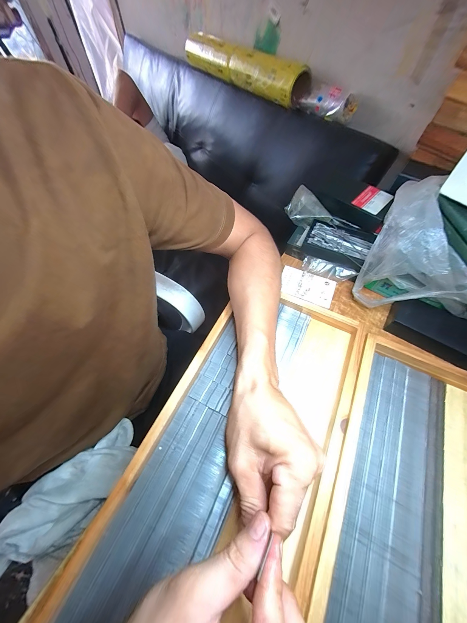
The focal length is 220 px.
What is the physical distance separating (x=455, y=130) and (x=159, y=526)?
0.694 m

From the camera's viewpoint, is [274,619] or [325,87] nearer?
[274,619]

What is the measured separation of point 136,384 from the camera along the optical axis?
0.355 m

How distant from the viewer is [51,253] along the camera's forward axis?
0.168 m

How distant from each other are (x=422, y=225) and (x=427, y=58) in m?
0.488

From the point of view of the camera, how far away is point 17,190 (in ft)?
0.491

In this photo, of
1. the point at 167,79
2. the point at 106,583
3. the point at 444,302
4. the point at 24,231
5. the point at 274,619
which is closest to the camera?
the point at 274,619

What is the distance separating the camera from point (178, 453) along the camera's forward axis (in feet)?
0.827

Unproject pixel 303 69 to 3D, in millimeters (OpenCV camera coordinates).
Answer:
(206, -708, 640)

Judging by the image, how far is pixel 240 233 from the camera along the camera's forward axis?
307 mm

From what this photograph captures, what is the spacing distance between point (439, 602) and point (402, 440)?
0.127m

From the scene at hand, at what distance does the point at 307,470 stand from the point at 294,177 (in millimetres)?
829

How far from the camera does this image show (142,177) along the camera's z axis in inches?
7.72

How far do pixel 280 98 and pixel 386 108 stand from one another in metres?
0.317

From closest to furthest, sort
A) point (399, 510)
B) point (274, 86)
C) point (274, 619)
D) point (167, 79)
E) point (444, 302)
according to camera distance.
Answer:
point (274, 619) < point (399, 510) < point (444, 302) < point (274, 86) < point (167, 79)

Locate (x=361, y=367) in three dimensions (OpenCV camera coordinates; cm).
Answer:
(16.7, 7.3, 28.5)

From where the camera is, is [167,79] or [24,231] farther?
[167,79]

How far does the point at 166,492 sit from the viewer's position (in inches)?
9.20

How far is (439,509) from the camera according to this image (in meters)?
0.230

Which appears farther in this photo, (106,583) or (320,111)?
(320,111)

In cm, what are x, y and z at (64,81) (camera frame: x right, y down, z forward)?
(-11.8, -16.0, 15.2)

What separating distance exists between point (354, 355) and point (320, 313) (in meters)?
0.074

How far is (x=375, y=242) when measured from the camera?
1.060 feet
